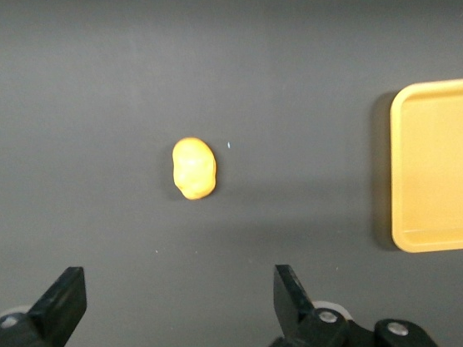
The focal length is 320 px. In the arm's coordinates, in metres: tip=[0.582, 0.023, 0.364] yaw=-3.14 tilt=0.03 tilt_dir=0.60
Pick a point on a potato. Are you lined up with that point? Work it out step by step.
Potato: pixel (194, 169)
Where the gripper would land: (199, 183)
Error right in the image ≈ -0.008 m
Error up in the image ≈ 0.022 m
Image right, in the arm's axes = (cos(yaw), sin(yaw)) = (cos(-3.14), sin(-3.14)) = (-1.000, -0.002)
Image up, in the arm's axes = (-sin(yaw), cos(yaw)) = (0.002, -1.000)
Move = error right · image right + error up · image up = -0.008 · (-1.000, -0.002) + 0.022 · (0.002, -1.000) = (0.008, -0.022) m
Target = tip + move = (0.582, 0.023) + (0.008, -0.022) = (0.590, 0.001) m
Length of the move = √(0.008² + (-0.022)²) = 0.023 m
Lined up (within 0.02 m)? 0.023 ≥ 0.02, so no
